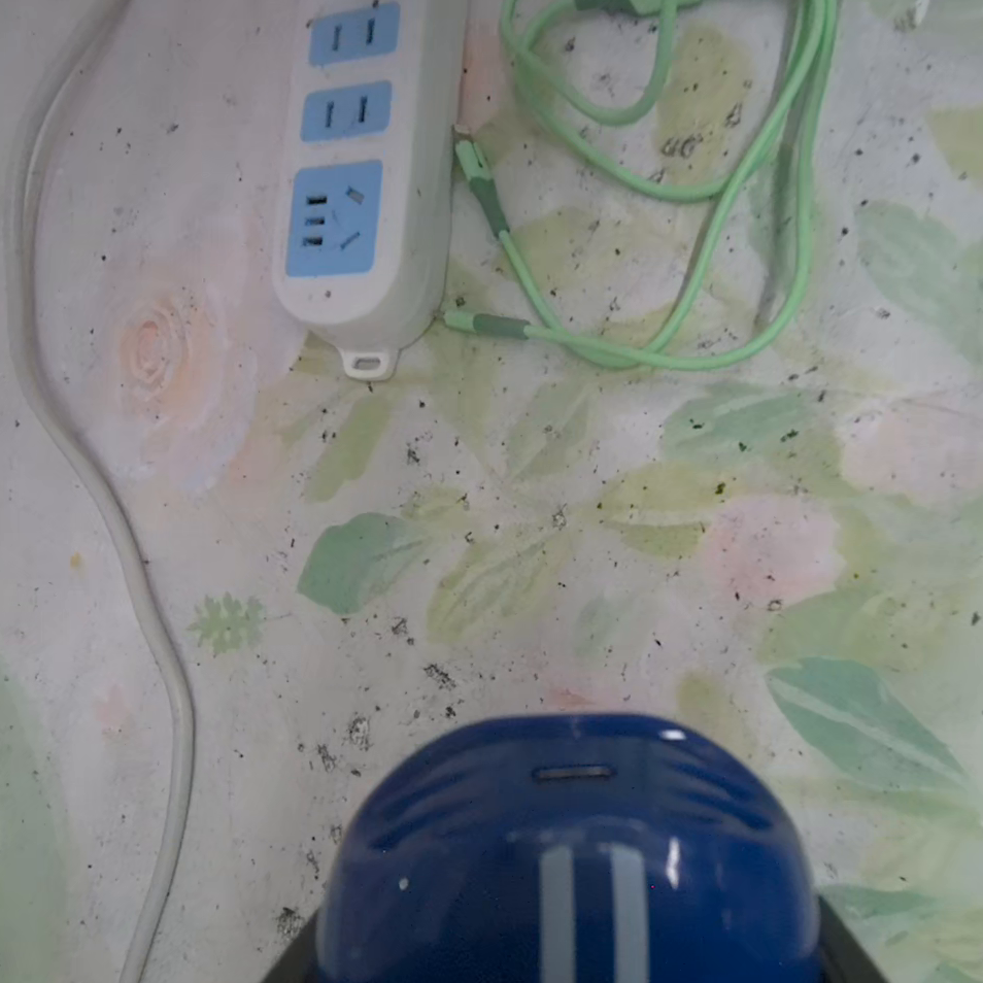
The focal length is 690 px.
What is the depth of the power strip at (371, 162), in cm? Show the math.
True size ≈ 5.4 cm
Edge pixels: (283, 156), (450, 169)
Size in the image = √((450 - 283)² + (169 - 156)²) = 168 px
Depth = focal length · true size / size in the image = 690 · 5.4 / 168 = 22.2 cm
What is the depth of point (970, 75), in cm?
18.6
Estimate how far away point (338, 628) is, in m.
0.243
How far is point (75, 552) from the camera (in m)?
0.288
